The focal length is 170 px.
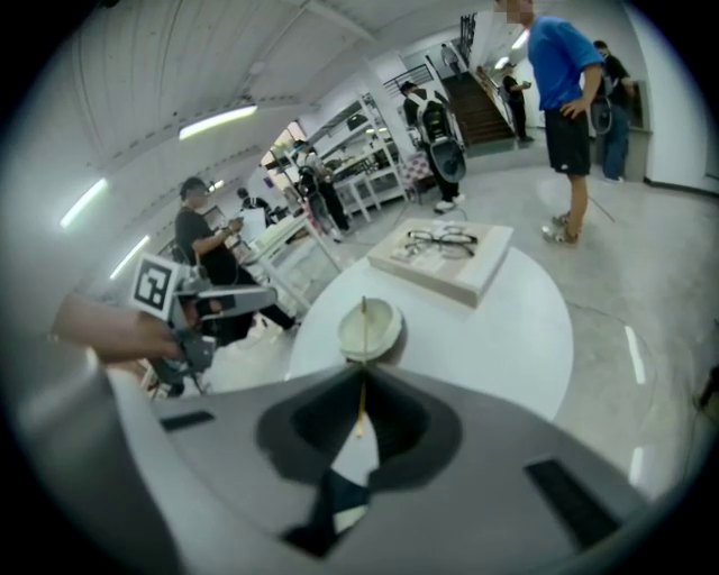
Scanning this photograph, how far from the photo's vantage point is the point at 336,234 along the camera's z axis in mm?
2897

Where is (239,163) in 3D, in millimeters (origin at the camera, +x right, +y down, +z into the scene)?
(-3230, -3102, 3202)

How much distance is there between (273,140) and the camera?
3385 millimetres

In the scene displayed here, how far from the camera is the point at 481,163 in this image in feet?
7.09

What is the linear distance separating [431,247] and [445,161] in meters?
1.83

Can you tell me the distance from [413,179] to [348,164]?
137.6 centimetres

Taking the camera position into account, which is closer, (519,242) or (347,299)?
(347,299)

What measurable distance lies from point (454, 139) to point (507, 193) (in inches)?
36.25

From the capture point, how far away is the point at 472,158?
85.83 inches

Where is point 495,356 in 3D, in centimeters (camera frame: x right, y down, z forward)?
(15.7, 8.8, 16.3)

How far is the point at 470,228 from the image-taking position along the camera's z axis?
29.5 centimetres

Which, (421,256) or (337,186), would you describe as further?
(337,186)

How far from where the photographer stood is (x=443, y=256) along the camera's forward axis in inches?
10.82

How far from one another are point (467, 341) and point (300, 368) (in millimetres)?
289

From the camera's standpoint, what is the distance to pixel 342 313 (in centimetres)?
35.2

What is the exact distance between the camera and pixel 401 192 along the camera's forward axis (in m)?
2.78

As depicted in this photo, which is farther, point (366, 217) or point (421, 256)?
point (366, 217)
